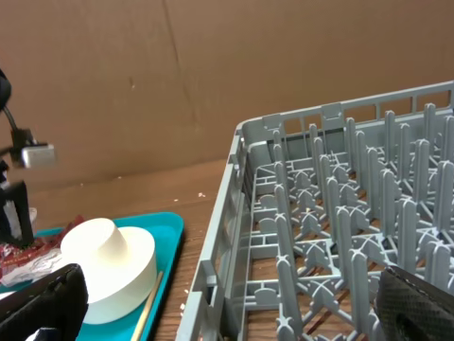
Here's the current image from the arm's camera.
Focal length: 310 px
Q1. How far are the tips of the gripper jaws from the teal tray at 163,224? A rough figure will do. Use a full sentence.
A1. The straight-line distance between the gripper tips and the teal tray at 163,224 is 388 mm.

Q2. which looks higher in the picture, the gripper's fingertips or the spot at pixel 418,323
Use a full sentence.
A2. In the picture, the gripper's fingertips appear higher than the spot at pixel 418,323.

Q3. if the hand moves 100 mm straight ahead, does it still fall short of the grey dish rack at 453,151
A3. yep

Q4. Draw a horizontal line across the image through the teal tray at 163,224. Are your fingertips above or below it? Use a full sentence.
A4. The fingertips appear below the teal tray at 163,224 in the image.

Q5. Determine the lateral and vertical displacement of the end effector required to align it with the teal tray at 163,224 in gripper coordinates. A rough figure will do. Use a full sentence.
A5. It's 105 mm to the left and 198 mm down in the gripper's frame.

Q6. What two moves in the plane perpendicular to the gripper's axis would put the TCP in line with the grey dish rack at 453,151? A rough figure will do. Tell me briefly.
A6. You'd move 297 mm to the right and 76 mm down.

